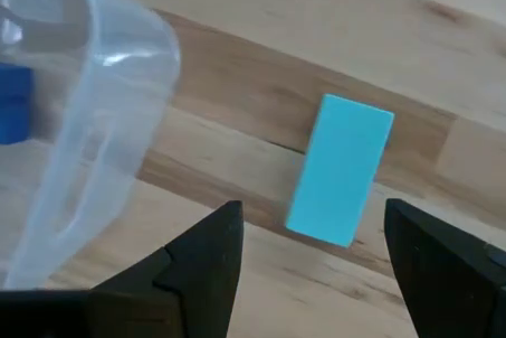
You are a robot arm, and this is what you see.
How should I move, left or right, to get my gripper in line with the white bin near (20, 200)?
Left
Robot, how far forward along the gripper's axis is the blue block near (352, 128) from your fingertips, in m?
About 0.05 m
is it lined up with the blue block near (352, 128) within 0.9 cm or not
No
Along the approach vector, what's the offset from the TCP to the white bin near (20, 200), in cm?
About 9 cm
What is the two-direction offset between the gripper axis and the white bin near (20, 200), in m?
Left by 0.16 m and down by 0.04 m
